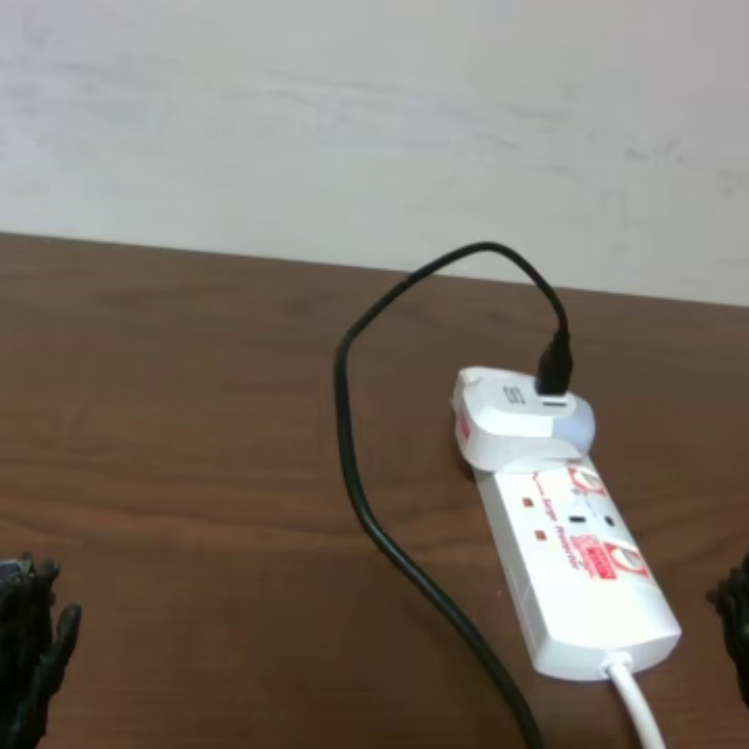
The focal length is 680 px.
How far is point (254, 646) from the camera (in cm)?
26.8
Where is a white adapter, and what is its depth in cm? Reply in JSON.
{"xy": [598, 621], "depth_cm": 27.1}
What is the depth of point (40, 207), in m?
0.576
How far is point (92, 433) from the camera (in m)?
0.367
